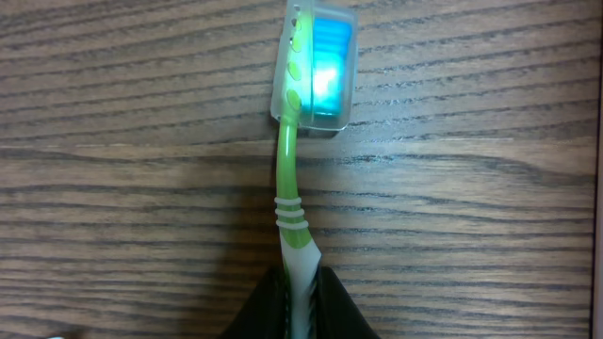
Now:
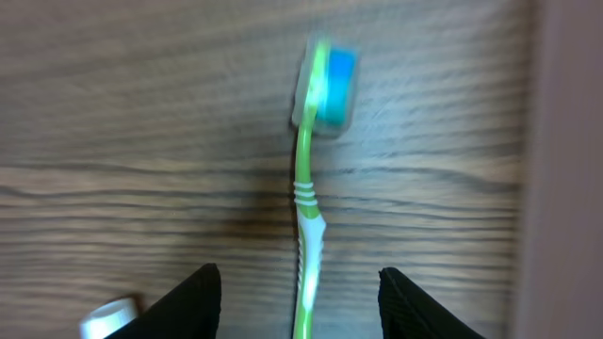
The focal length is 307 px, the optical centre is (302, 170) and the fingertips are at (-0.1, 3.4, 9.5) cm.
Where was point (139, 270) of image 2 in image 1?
[84, 295]
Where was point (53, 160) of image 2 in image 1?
out of view
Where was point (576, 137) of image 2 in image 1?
out of view
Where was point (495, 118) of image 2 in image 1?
[560, 89]
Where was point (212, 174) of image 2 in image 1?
[185, 163]
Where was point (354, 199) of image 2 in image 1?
[374, 195]
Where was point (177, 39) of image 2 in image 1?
out of view
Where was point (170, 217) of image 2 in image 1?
[127, 222]
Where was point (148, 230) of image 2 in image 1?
[97, 239]
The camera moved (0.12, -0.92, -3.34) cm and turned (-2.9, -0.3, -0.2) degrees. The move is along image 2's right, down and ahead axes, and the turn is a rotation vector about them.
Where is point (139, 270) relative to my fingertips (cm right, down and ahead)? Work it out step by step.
In image 1: (84, 295)
Lens distortion: small
Without the rotation = (84, 295) rotated by (2.9, 0.3, 0.2) degrees = (90, 276)
Parallax in x = 90 − 139 = -49 px
Pixels from centre = 90 − 302 = -212 px
Depth = (focal length × move right − pixels from centre × move ahead) ÷ parallax = (307 × 0.12 − (-212) × (-3.34)) ÷ (-49) = (36.84 − 708.08) ÷ (-49) = -671.24 ÷ (-49) = 13.7 cm
Right of the camera = (x − centre x) × depth ÷ focal length = (139 − 302) × 13.7 ÷ 307 = -7.3 cm
Down from the camera = (y − centre y) × depth ÷ focal length = (270 − 170) × 13.7 ÷ 307 = 4.5 cm
From the fingertips = (right, down, depth) − fingertips = (-7.3, 4.5, 13.7) − (-0.1, 3.4, 9.5) = (-7.2, 1.1, 4.2) cm
Between the fingers? no
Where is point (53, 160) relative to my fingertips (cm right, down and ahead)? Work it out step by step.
In image 1: out of view, so can't triangulate
Estimated depth ≈ 13.4 cm
Right of the camera = (x − centre x) × depth ÷ focal length = (53 − 302) × 13.4 ÷ 307 = -10.9 cm
Down from the camera = (y − centre y) × depth ÷ focal length = (160 − 170) × 13.4 ÷ 307 = -0.4 cm
From the fingertips = (right, down, depth) − fingertips = (-10.9, -0.4, 13.4) − (-0.1, 3.4, 9.5) = (-10.8, -3.8, 3.9) cm
Between the fingers? no
